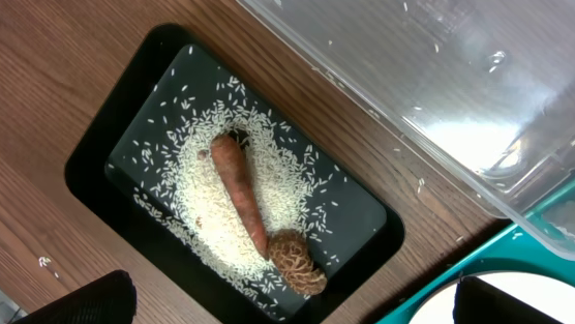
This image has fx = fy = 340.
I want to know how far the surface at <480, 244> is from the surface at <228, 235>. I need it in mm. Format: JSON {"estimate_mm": 237}
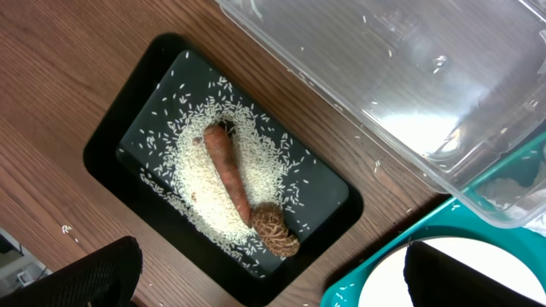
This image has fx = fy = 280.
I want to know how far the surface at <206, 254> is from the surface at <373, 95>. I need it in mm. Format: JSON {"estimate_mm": 266}
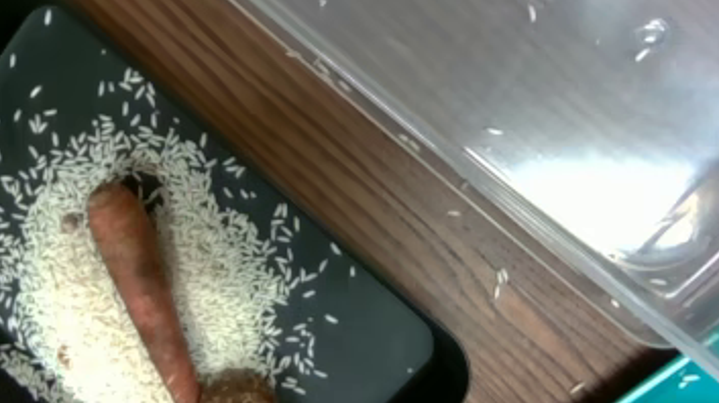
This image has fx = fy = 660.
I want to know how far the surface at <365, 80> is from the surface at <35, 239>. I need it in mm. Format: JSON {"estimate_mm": 175}
